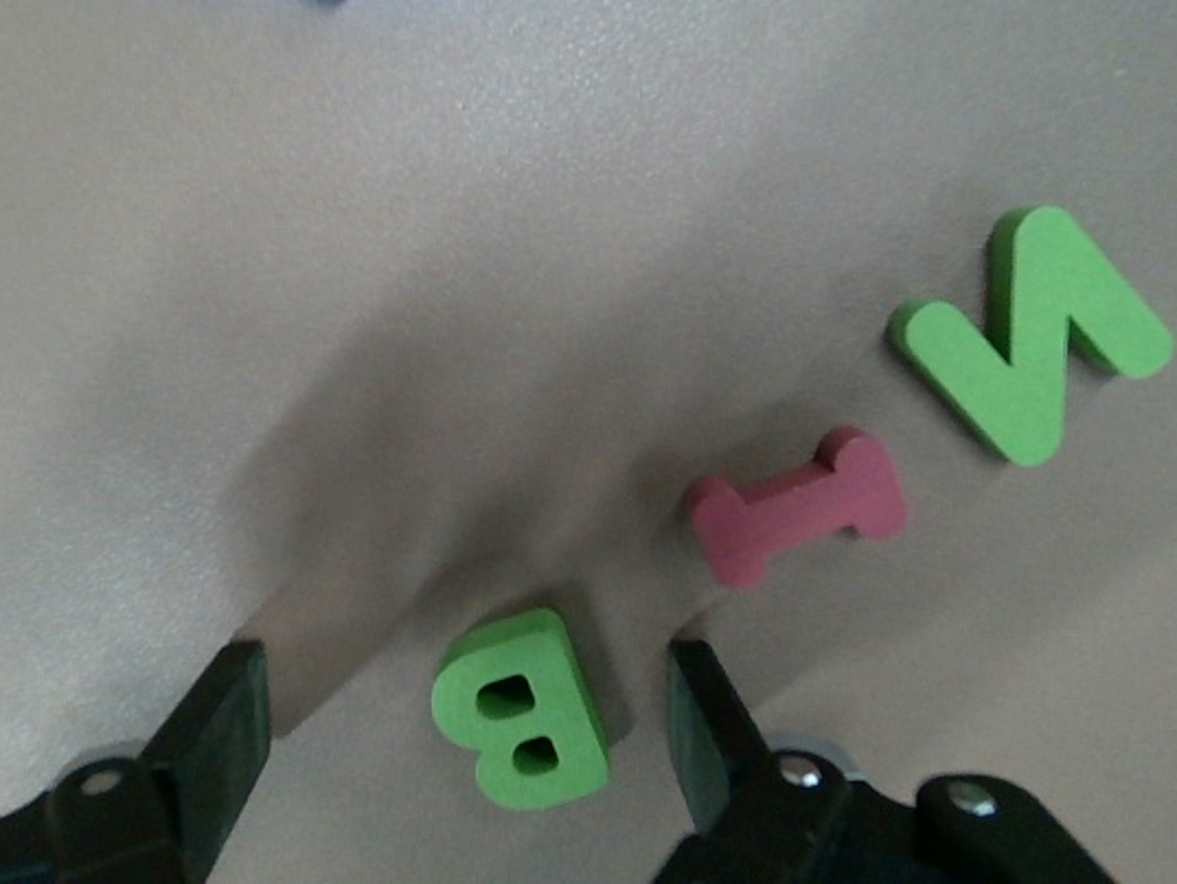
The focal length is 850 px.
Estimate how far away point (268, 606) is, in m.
0.147
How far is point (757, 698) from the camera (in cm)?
14.8
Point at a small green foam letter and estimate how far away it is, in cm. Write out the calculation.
Location: (511, 698)
Opposite edges: (482, 625), (548, 807)
Apparent span = sqrt((548 - 482)^2 + (807 - 625)^2) = 194 px
Actual span ≈ 3.3 cm
Depth = focal length * actual span / apparent span = 850 * 3.3 / 194 = 14.5 cm
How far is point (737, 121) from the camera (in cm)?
12.9
